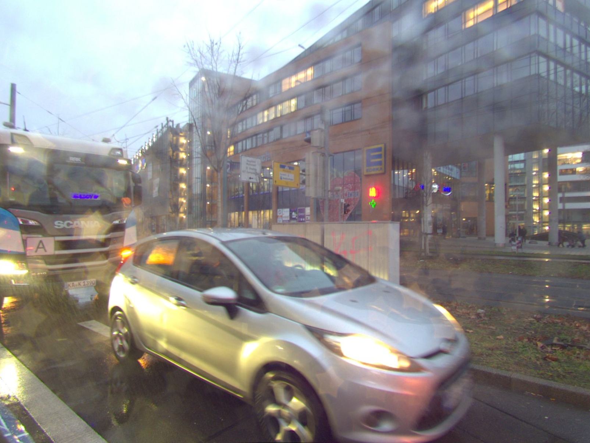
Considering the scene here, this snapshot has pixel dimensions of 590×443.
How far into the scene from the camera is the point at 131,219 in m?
7.13

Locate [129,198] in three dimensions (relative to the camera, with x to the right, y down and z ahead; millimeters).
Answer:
(-3359, -464, 7358)

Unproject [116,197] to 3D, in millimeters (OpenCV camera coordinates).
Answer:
(-3528, -460, 7162)

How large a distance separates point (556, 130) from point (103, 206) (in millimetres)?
37223

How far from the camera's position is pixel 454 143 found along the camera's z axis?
37.0 m

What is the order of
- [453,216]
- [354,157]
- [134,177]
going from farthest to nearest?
[453,216], [354,157], [134,177]

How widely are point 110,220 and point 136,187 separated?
0.98 meters

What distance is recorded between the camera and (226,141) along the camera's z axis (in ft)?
28.5

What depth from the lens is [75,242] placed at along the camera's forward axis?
6350 millimetres

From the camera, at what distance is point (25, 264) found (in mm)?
5934

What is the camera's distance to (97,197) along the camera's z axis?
678cm

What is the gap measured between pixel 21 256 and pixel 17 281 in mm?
384

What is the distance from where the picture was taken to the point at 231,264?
467 centimetres

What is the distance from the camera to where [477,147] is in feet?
126

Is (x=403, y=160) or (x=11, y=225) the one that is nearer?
(x=11, y=225)

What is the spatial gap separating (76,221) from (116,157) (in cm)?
159

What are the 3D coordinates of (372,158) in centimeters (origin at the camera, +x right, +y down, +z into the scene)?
(841, -656, 3996)

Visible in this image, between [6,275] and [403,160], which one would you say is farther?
[403,160]

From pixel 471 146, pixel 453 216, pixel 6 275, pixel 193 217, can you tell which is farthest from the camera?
pixel 193 217

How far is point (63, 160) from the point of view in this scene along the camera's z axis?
629 centimetres

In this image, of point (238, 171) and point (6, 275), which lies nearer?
point (6, 275)

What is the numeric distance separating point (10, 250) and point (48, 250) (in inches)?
19.9

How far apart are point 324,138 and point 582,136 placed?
119ft
